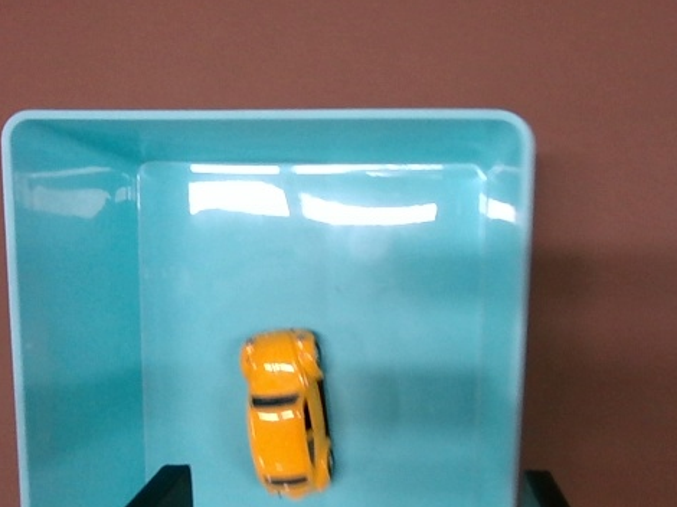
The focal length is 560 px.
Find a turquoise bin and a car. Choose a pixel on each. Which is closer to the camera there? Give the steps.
Turquoise bin: pixel (173, 235), depth ≈ 36.1 cm
Car: pixel (288, 418), depth ≈ 32.5 cm
Compare the depths: 32.5 < 36.1
Closer: car
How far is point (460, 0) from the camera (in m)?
0.33
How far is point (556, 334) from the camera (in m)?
0.35
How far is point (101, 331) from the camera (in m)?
0.33
